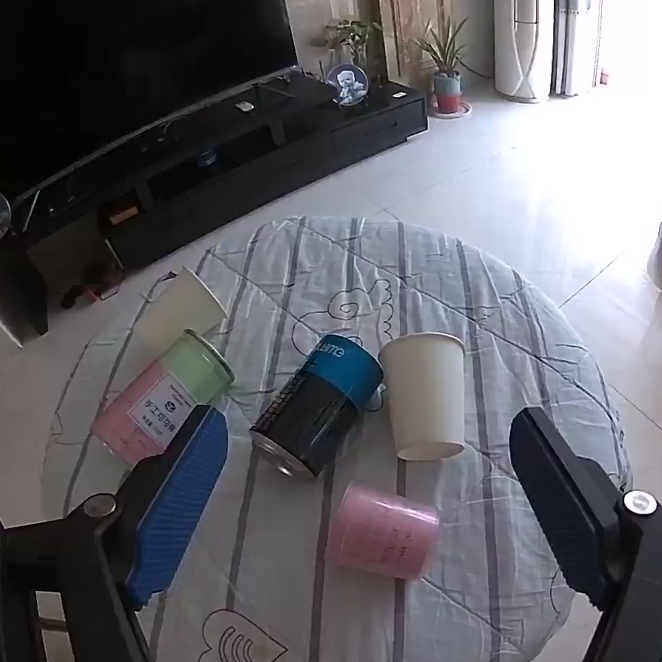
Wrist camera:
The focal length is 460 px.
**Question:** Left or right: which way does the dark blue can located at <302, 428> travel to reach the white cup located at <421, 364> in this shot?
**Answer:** right

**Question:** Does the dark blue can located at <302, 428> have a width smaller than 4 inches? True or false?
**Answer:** true

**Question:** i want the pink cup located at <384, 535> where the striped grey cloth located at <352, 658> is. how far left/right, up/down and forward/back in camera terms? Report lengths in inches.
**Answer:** 0.9 to the left, 4.0 down, 0.8 back

